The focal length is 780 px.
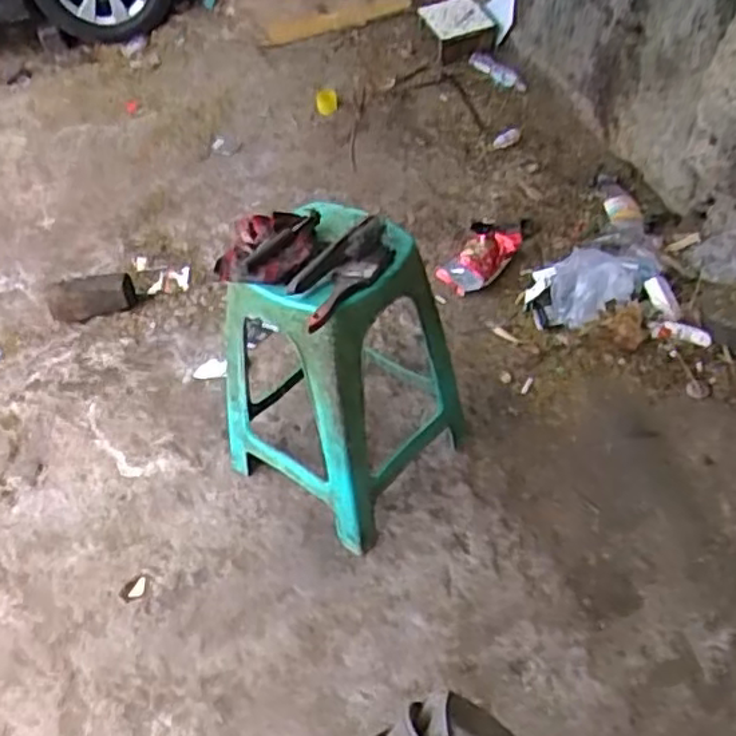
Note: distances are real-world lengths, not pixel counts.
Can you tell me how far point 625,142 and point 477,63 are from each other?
61.9 cm

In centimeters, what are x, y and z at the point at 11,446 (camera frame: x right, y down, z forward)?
(-71.5, 15.7, 157.2)

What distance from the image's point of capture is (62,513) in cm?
145.4

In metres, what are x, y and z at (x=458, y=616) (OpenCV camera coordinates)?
(0.144, 0.394, 1.247)

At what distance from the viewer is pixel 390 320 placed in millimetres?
1659

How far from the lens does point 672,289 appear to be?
1612mm

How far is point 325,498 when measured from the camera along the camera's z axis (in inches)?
51.82

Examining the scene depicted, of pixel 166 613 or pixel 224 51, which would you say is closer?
pixel 166 613

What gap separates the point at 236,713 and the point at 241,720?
0.042ft

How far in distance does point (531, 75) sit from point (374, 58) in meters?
0.653

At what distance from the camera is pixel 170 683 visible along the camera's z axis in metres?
1.188

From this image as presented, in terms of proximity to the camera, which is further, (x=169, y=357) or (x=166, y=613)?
(x=169, y=357)

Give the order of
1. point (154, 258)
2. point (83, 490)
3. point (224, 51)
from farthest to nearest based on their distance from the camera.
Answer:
point (224, 51)
point (154, 258)
point (83, 490)

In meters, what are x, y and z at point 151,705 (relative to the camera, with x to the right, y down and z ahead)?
(-0.324, 0.507, 1.178)

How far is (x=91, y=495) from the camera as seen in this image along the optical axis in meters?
1.461

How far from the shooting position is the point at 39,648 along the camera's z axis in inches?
48.98

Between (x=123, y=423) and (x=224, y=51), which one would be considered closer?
(x=123, y=423)

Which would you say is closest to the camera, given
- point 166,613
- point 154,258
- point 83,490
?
point 166,613

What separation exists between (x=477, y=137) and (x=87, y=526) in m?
1.524

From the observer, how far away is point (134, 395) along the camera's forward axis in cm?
163.5

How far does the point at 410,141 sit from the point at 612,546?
1.436 metres

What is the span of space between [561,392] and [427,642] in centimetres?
56.5

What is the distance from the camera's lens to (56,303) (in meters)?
1.908
